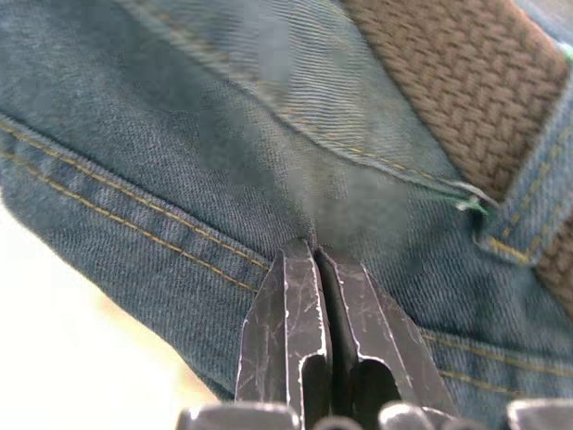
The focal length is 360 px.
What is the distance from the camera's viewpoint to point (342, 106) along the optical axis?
10.5cm

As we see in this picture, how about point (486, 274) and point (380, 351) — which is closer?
point (380, 351)

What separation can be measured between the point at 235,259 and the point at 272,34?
6.4cm

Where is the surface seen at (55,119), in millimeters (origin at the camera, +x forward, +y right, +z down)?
(97, -62, -26)

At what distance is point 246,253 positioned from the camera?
0.323ft

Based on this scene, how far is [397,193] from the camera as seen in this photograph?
10.3cm

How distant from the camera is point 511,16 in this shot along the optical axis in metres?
0.096

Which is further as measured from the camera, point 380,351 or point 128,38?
point 128,38

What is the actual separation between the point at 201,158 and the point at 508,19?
0.299ft

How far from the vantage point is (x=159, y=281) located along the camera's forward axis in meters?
0.095

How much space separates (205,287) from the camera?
0.095 meters

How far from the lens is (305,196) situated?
0.103 metres

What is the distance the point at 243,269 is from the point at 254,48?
0.200 ft

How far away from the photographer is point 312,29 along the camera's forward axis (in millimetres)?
106

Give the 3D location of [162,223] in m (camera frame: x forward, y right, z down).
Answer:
(0.097, -0.033, 0.002)

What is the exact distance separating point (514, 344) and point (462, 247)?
0.027 meters

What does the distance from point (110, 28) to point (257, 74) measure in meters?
0.042

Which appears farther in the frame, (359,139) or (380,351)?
(359,139)

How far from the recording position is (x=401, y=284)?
3.95 inches

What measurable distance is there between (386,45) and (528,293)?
3.15 inches

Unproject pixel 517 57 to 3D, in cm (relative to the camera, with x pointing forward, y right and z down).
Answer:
(9.4, 6.1, -4.1)
